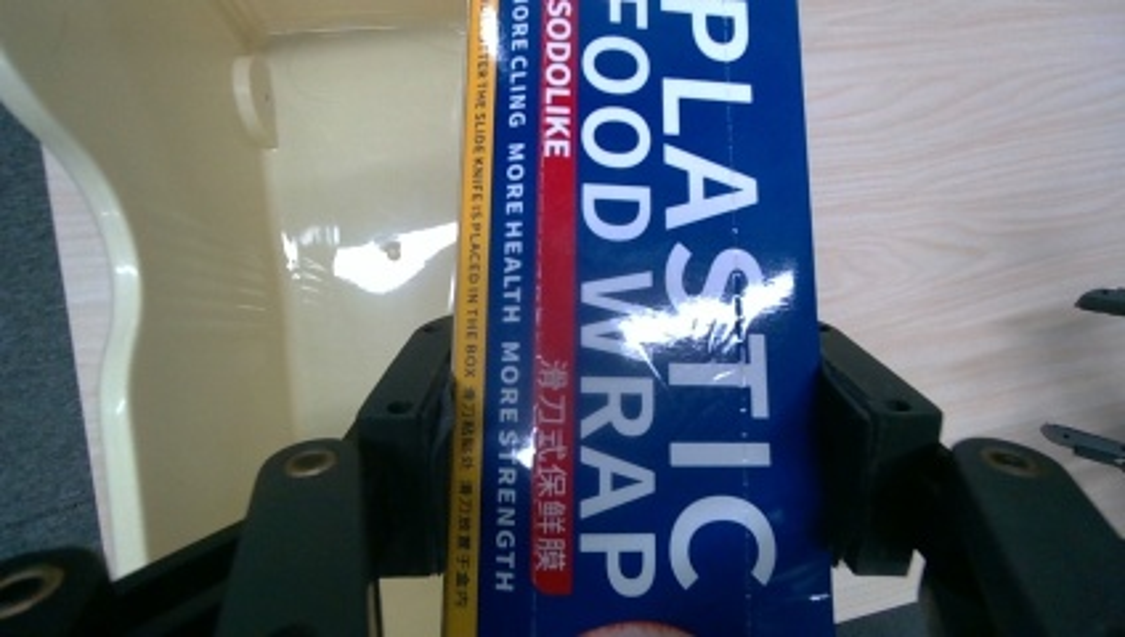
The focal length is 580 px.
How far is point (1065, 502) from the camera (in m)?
0.061
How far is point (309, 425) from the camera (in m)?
0.346
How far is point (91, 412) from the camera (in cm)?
33.3
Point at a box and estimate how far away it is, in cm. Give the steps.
Location: (635, 513)
Edge pixels: (457, 318), (815, 318)
Size in pixels = 815 - 457 = 358 px
True size ≈ 5.4 cm
Distance = focal length * true size / size in pixels = 580 * 5.4 / 358 = 8.7 cm
